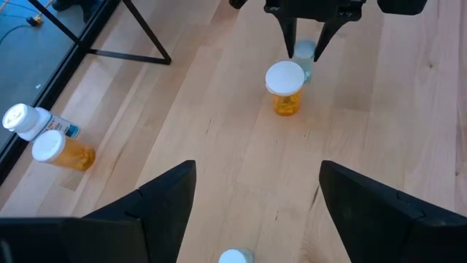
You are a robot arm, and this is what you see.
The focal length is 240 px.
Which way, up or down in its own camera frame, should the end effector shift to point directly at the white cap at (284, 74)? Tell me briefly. Nudge it up.
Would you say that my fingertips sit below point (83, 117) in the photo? Yes.
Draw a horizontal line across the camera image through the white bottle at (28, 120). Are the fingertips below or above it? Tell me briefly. The fingertips appear below the white bottle at (28, 120) in the camera image.
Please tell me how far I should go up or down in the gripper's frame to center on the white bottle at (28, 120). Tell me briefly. Go 40 millimeters down.
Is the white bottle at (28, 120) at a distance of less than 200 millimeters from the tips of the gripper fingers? No
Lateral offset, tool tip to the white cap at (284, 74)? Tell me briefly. Something like 48 millimeters to the right.
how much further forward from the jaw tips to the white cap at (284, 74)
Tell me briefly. About 191 millimeters.
